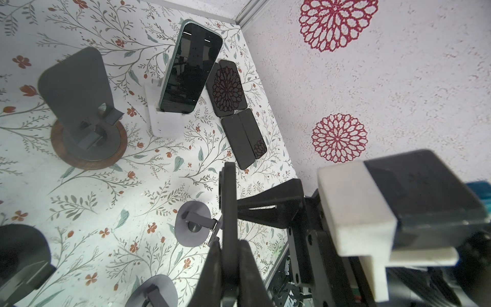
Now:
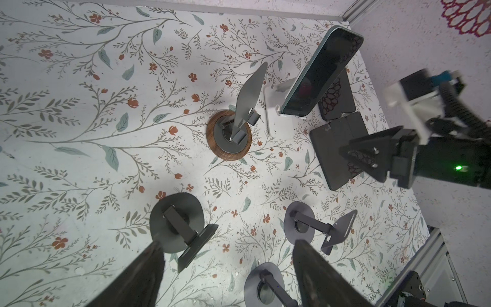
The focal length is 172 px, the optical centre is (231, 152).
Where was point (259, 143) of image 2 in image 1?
[140, 145]
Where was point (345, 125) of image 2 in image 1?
[238, 120]
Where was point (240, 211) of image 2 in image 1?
[113, 229]
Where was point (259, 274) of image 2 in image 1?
[144, 293]
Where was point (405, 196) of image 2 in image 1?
[290, 176]
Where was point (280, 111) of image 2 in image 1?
[157, 108]
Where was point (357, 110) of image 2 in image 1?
[248, 107]
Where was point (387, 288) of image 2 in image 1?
[278, 256]
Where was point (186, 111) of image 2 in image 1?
[8, 109]
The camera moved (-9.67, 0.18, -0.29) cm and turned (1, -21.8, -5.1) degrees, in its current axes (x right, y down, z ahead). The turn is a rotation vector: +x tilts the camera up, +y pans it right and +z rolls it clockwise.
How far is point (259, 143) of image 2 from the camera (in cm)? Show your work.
In image 1: (140, 145)
Lens distortion: small
Corrected for the turn = (140, 145) rotated by (-1, 21.8, 5.1) degrees = (213, 144)
Shift in x = 213 - 259 = -46 px
Pixels from centre = 213 - 231 = -18 px
Depth = (focal length * move right - pixels from centre * move ahead) / shift = (172 * (-9.67) - (-18) * (-0.29)) / (-46) = (-1663.24 - 5.22) / (-46) = -1668.46 / (-46) = 36.3 cm
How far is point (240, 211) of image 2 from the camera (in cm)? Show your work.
In image 1: (113, 229)
Lens distortion: small
Corrected for the turn = (113, 229) rotated by (-1, 21.8, 5.1) degrees = (187, 213)
Shift in x = 187 - 240 = -53 px
Pixels from centre = 187 - 231 = -44 px
Depth = (focal length * move right - pixels from centre * move ahead) / shift = (172 * (-9.67) - (-44) * (-0.29)) / (-53) = (-1663.24 - 12.76) / (-53) = -1676 / (-53) = 31.6 cm
